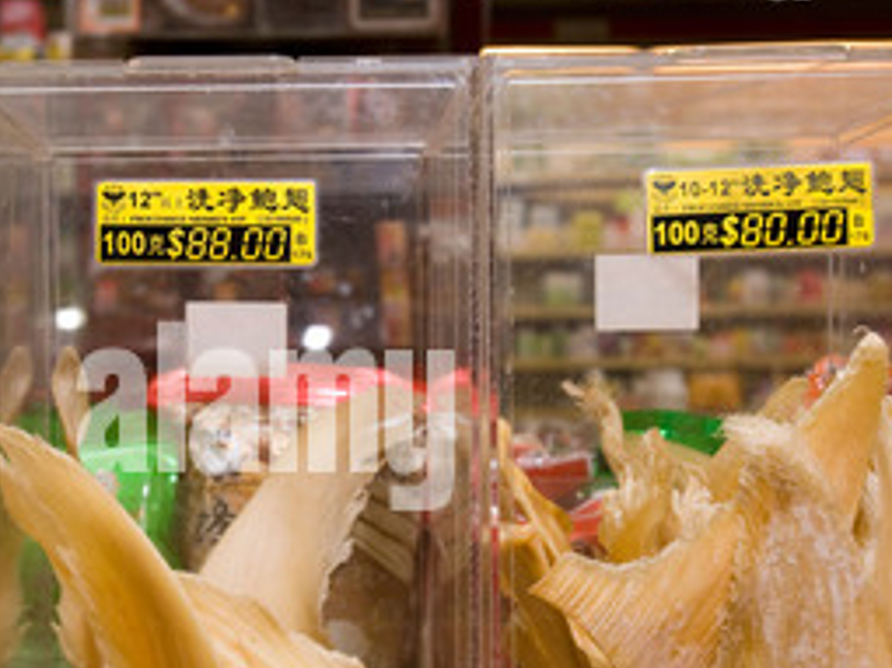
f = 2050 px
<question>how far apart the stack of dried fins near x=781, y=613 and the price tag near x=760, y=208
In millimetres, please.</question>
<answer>229 millimetres</answer>
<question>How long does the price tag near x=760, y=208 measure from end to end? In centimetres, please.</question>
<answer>12.0 centimetres</answer>
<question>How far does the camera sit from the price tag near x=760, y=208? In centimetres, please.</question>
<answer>111.5 centimetres</answer>
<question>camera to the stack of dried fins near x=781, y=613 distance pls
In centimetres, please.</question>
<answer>103.8 centimetres</answer>
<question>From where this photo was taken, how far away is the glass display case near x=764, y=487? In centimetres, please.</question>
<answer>103.6 centimetres</answer>
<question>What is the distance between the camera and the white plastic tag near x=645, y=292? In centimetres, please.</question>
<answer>113.0 centimetres</answer>
